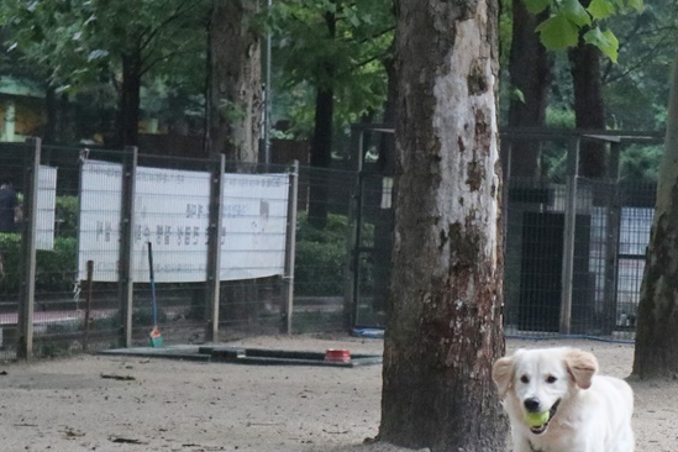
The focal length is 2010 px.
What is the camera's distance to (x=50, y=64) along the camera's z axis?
44.9 m

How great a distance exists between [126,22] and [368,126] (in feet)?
17.1

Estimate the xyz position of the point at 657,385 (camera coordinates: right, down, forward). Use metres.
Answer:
(2.76, 1.38, 17.30)

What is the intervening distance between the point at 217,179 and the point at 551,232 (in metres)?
5.01

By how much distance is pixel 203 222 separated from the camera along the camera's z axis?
23.8m

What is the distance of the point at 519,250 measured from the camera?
27.0 metres

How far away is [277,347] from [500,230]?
36.4ft

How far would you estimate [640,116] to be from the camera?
228 ft

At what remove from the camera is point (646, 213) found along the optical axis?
1049 inches

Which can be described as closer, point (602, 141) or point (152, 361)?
point (152, 361)

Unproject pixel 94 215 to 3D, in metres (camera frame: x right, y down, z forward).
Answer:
(-2.54, -0.10, 21.19)

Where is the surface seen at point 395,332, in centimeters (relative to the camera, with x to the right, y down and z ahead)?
(36, 68, 1273)

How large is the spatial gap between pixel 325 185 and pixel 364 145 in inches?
71.1

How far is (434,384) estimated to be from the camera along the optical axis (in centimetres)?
1257

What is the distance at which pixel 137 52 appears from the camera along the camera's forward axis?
37.6 metres

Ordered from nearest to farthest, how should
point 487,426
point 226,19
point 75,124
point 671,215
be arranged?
point 487,426 → point 671,215 → point 226,19 → point 75,124

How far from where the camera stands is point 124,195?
21.9 metres

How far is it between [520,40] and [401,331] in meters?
22.5

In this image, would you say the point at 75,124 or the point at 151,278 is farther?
the point at 75,124

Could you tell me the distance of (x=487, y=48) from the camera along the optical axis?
12.8m

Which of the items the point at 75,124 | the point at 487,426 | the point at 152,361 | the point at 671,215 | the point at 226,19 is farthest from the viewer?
the point at 75,124

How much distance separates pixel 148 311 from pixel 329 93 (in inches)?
703
